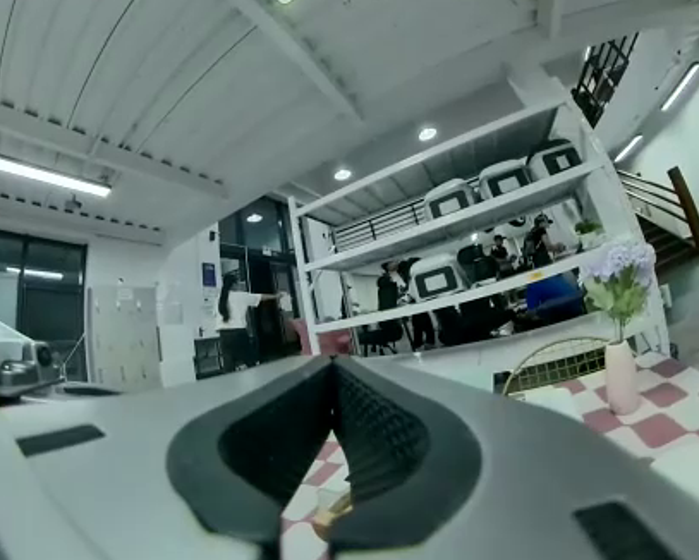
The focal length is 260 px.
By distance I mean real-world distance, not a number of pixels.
Measure the straight-line distance from the spot at pixel x=517, y=153 to the spot at pixel x=366, y=258.
=> 1.35 metres
Estimate depth: the spot at pixel x=366, y=258.
=> 1.88 metres
Depth reading at the spot at pixel x=339, y=88?
=> 1.77 metres
Tell me the distance from the camera to the spot at pixel x=517, y=153.
=> 1.53 metres
Out of the spot at pixel x=498, y=289 and the spot at pixel x=454, y=205, which one is the farther away?
=> the spot at pixel x=454, y=205
How far off is the spot at pixel x=474, y=219 from whoever took this picture?
=> 1.37 metres
What's the range from the camera to the spot at pixel x=289, y=344?
=> 6.07 metres
